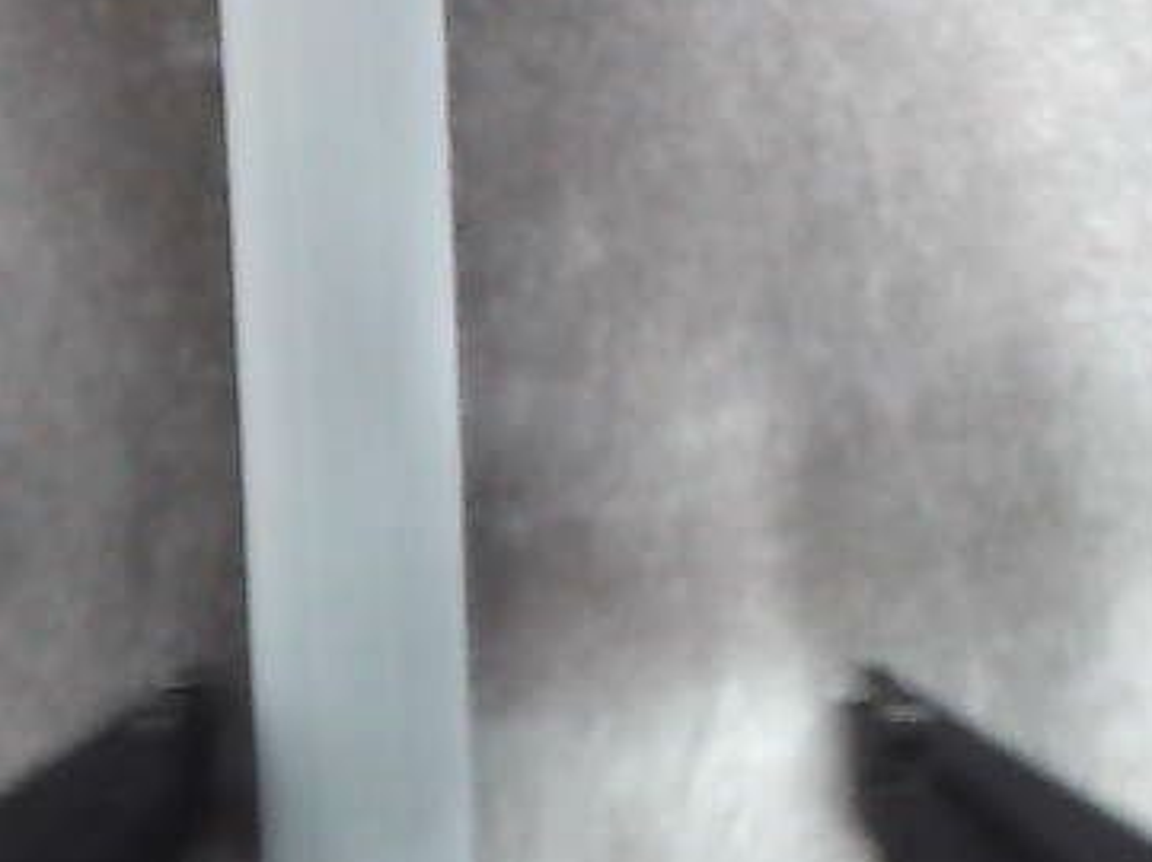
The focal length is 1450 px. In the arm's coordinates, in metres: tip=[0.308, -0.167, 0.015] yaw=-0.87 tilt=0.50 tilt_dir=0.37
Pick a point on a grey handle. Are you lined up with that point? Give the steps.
Grey handle: at (339, 461)
Going straight down, the gripper lands at: (520, 714)
Error right in the image ≈ -0.018 m
Error up in the image ≈ 0.023 m
Image right, in the arm's axes = (cos(yaw), sin(yaw)) = (cos(-0.87), sin(-0.87)) = (0.645, -0.764)
Image up, in the arm's axes = (-sin(yaw), cos(yaw)) = (0.764, 0.645)
Move = error right × image right + error up × image up = -0.018 × (0.645, -0.764) + 0.023 × (0.764, 0.645) = (0.006, 0.029) m
Target = tip + move = (0.308, -0.167) + (0.006, 0.029) = (0.314, -0.138) m
Length of the move = √(0.006² + 0.029²) = 0.030 m
Lined up (within 0.02 m)? 0.030 ≥ 0.02, so no
